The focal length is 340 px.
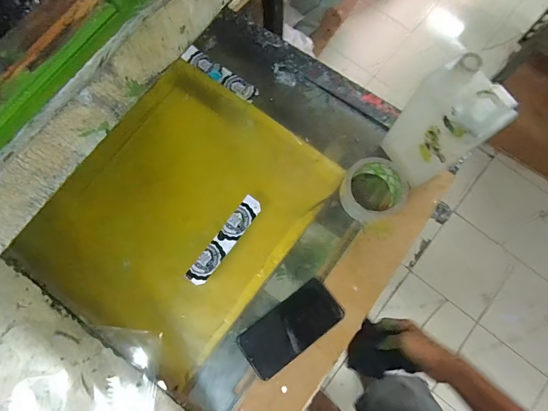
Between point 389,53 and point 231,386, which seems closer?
point 231,386

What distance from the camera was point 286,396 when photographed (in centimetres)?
48.3

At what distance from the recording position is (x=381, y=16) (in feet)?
5.188

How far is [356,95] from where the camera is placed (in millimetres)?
582

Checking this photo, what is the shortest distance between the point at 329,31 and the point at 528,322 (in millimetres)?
1383

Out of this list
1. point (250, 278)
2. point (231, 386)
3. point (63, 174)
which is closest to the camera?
point (63, 174)

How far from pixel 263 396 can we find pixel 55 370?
30.3 centimetres

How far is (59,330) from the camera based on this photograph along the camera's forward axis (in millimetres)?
502

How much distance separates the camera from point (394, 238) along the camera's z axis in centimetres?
53.7

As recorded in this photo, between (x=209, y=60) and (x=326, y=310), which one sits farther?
(x=209, y=60)

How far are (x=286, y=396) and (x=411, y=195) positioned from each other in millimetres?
356

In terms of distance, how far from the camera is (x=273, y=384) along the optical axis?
0.487 metres

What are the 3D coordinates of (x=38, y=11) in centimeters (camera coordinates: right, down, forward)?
(-37.1, -30.7, 53.6)

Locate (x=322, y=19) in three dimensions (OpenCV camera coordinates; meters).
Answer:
(0.206, -0.789, 1.441)

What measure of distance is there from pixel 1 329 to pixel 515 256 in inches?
59.56

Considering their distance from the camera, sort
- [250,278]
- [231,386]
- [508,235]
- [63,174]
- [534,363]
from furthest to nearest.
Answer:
[508,235] > [534,363] > [250,278] > [231,386] > [63,174]

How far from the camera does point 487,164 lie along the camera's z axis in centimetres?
129.0

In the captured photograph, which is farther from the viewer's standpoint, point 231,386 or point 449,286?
point 449,286

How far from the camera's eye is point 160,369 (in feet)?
1.623

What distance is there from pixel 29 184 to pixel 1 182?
0.048 feet

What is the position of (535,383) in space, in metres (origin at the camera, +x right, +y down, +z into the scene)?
(0.918, 0.628, 1.194)

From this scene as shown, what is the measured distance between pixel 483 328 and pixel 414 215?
96.6cm

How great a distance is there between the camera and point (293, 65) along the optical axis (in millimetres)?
599
